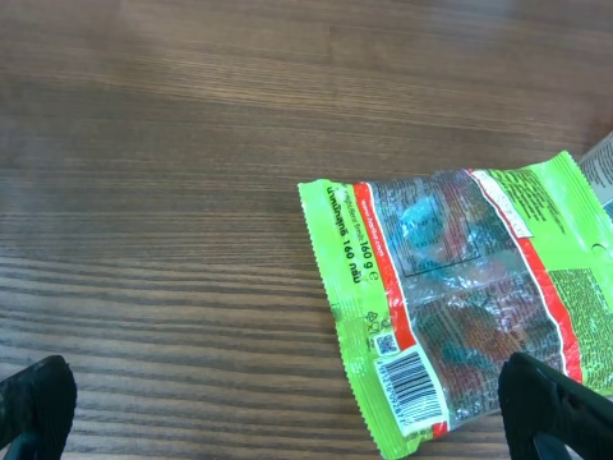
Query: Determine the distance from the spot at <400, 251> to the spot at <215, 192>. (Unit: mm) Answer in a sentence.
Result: In the real scene, the spot at <400, 251> and the spot at <215, 192> are separated by 108 mm, point to point.
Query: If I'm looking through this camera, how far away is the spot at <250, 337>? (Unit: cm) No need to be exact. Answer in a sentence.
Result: Seen from the camera, the spot at <250, 337> lies at a depth of 20 cm.
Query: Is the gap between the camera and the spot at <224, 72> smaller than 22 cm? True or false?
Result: false
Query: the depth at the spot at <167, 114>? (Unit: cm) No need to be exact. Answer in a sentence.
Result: Seen from the camera, the spot at <167, 114> lies at a depth of 26 cm.
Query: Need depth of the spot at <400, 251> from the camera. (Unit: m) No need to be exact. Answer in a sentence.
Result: The camera sees the spot at <400, 251> at a depth of 0.22 m.
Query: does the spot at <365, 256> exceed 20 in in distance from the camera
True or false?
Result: false
